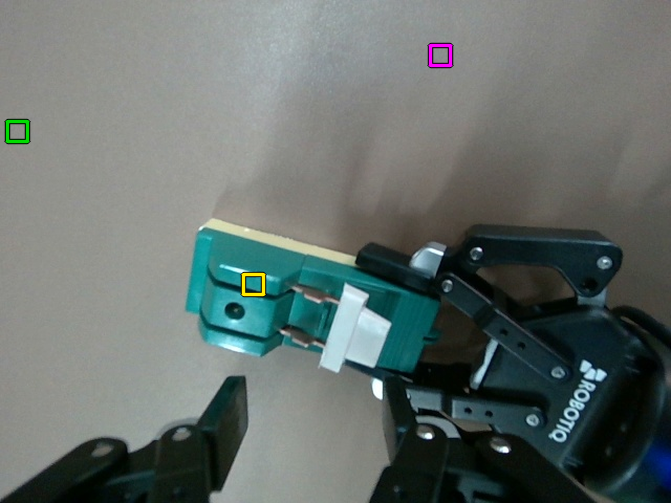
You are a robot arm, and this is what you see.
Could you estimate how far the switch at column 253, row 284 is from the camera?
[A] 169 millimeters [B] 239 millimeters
A
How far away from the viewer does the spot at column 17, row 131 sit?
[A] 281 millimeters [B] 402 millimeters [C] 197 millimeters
C
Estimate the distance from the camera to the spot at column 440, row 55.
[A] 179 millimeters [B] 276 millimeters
A
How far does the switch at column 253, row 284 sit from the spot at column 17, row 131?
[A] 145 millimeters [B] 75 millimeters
A
